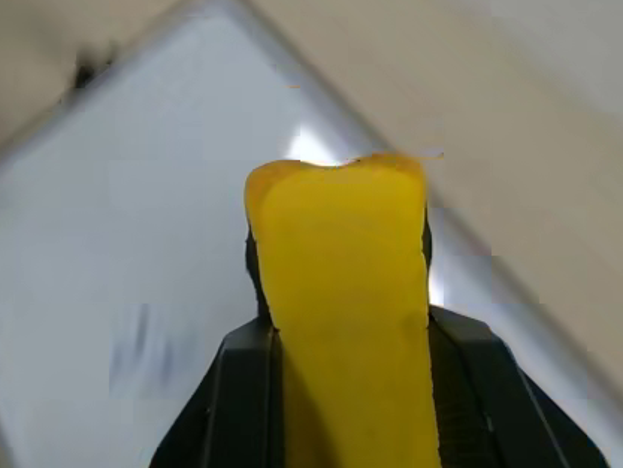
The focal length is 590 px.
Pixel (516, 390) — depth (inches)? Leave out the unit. 2.8
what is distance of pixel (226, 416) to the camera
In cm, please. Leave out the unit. 6.8
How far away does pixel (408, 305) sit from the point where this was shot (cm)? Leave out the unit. 9.1
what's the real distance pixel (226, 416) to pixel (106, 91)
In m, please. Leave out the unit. 0.255
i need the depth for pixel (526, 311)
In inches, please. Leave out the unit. 8.8
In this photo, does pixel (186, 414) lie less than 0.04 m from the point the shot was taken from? Nope
